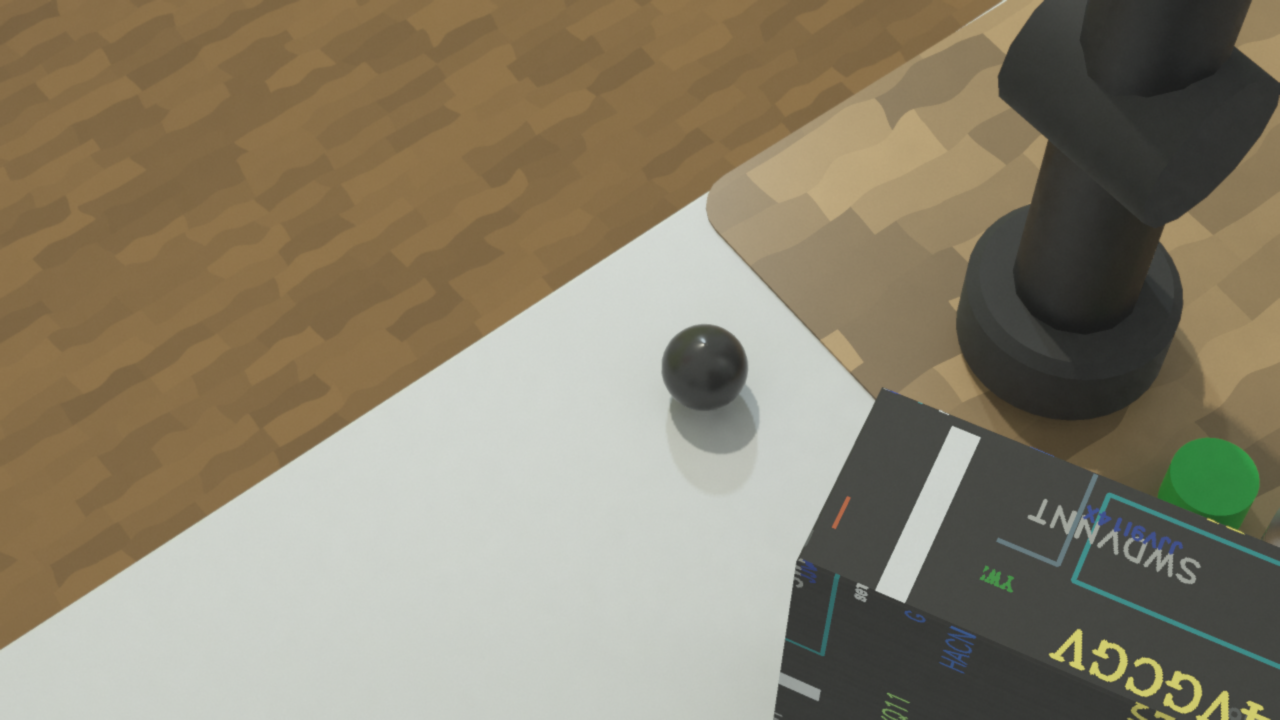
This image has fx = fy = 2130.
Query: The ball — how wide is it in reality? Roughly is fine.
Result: 0.03 m
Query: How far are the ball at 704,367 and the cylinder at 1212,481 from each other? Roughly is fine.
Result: 0.17 m
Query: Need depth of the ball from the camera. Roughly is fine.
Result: 0.72 m
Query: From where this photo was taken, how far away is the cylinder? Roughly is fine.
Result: 0.70 m
